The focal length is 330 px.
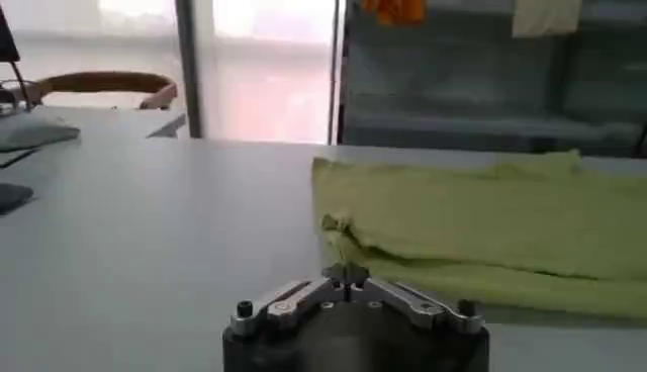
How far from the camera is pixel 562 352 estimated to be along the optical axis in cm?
20.2

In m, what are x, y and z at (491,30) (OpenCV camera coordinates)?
(0.660, -0.629, 1.307)

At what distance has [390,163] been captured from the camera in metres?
0.50

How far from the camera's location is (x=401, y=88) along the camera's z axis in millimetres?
1400

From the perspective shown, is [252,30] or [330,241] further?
[252,30]

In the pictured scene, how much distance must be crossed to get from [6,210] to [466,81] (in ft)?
4.84

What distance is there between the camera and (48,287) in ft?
0.77

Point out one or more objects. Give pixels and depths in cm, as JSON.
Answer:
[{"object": "cloth", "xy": [344, 244], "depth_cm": 29.2}]

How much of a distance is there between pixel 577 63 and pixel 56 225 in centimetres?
163.5

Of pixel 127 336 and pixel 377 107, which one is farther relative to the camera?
pixel 377 107

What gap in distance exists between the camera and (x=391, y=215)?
13.81 inches

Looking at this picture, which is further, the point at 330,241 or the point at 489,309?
the point at 330,241

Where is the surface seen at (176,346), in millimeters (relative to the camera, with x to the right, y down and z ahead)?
(-87, 92, 195)

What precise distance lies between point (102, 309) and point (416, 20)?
1021 mm

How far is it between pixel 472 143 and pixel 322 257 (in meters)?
1.37

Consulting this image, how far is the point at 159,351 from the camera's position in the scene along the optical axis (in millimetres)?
192

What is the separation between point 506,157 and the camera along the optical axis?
55.8cm

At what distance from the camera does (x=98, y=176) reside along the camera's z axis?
40.8 cm
